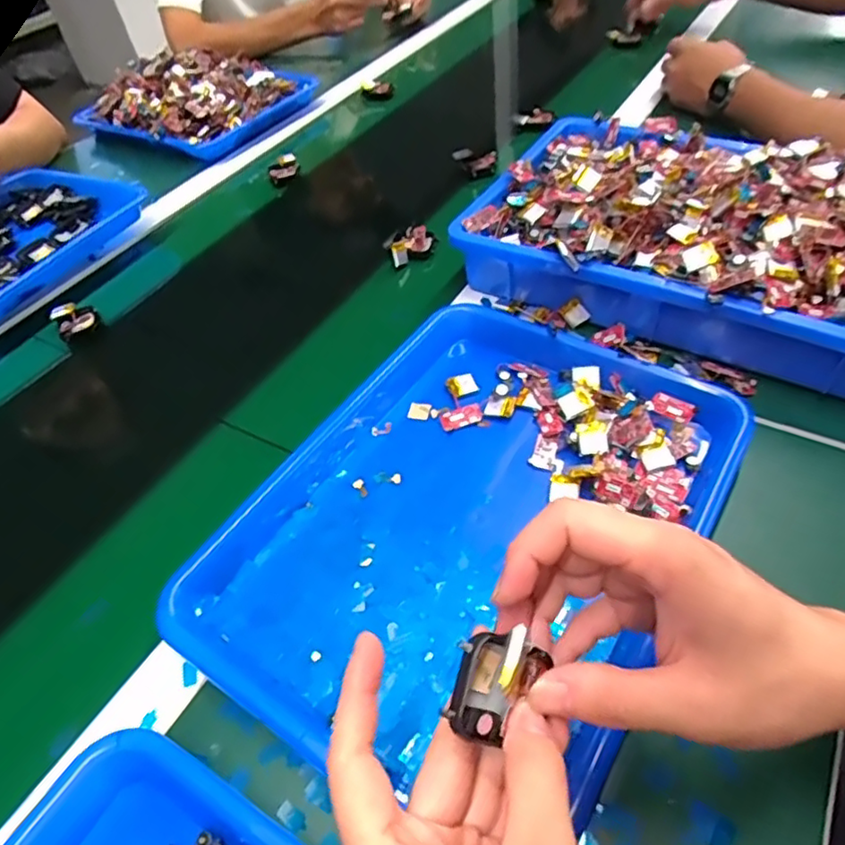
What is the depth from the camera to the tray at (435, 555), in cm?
38.1
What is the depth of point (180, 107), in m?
0.825
